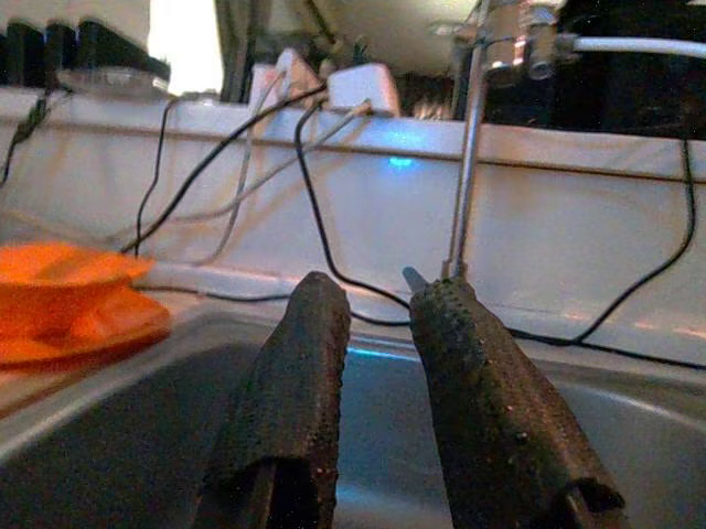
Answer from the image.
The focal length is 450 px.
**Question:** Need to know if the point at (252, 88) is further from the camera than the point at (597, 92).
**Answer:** yes

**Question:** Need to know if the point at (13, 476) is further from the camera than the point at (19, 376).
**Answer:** no

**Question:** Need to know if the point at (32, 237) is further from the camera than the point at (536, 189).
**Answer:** yes

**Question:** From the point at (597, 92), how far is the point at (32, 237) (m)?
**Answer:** 0.726 meters

